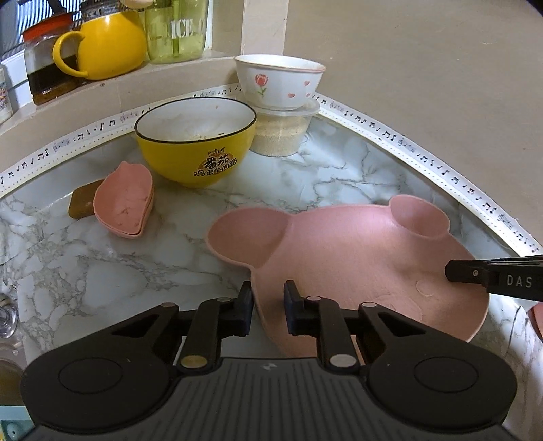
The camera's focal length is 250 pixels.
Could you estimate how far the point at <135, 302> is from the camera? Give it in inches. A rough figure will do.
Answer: 7 in or so.
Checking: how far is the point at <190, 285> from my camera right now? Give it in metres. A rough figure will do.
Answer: 0.19 m from the camera.
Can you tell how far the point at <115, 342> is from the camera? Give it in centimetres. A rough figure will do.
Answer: Around 6 cm.
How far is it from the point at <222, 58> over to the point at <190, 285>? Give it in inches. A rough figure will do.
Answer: roughly 12 in
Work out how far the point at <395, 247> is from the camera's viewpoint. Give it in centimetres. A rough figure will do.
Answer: I'd say 20 cm.
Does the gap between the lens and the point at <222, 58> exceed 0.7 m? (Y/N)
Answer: N
